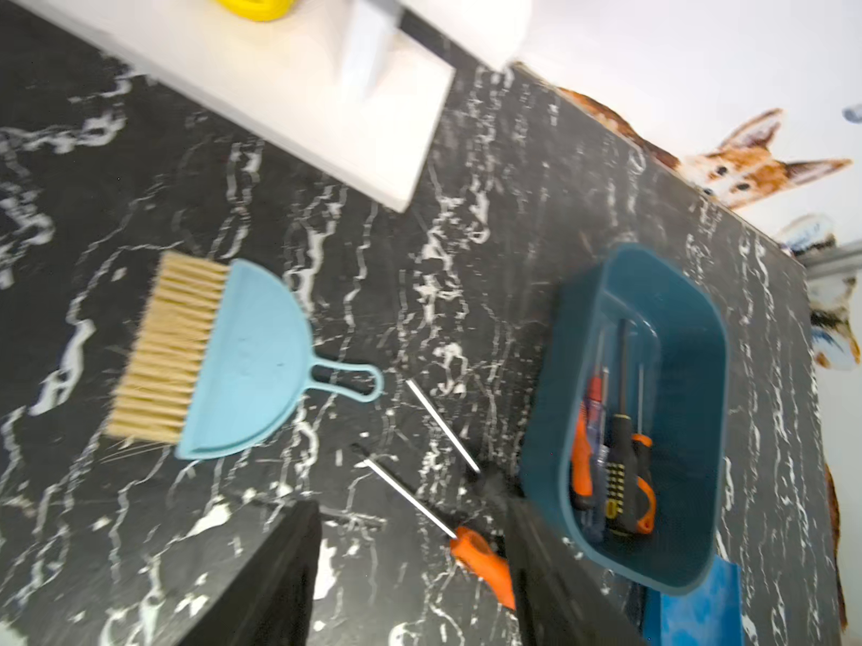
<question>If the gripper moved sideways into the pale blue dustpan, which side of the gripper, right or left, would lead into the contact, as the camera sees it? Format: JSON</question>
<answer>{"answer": "left"}</answer>
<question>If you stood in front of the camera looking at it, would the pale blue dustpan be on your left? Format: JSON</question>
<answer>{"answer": "no"}</answer>
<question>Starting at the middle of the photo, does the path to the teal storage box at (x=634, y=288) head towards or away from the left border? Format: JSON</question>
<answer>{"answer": "away from"}</answer>
